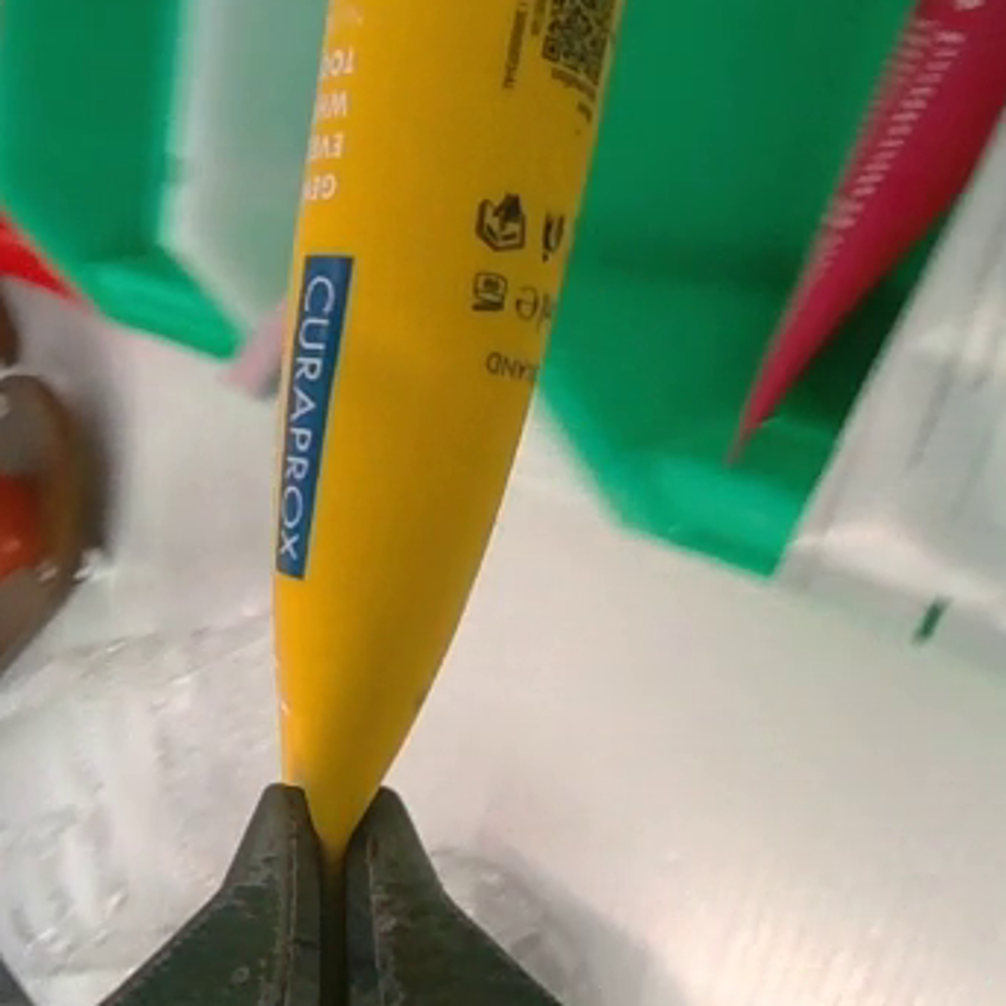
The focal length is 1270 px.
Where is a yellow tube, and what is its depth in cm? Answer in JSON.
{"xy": [464, 39], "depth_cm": 11.3}
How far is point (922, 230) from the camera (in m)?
0.216
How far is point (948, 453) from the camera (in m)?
0.186
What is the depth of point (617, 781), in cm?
32.5
